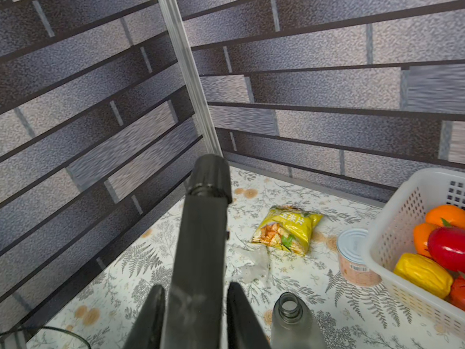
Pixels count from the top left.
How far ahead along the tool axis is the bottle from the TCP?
approx. 147 mm
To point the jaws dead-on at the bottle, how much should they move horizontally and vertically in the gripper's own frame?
right 135 mm, then down 282 mm
